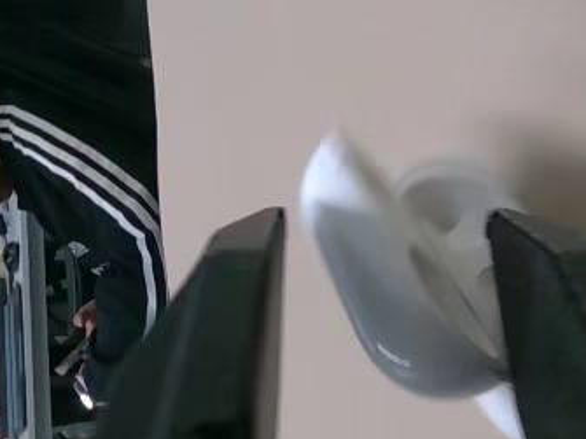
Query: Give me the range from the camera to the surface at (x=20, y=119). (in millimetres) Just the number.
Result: 900
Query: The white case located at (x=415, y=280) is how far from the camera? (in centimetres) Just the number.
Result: 8.9
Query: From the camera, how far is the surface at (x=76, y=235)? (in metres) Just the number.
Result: 0.943
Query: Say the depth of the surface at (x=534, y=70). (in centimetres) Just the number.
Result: 12.1
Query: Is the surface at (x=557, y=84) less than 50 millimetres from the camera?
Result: Nope
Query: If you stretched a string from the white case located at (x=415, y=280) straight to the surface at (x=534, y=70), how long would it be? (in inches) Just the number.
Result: 2.2
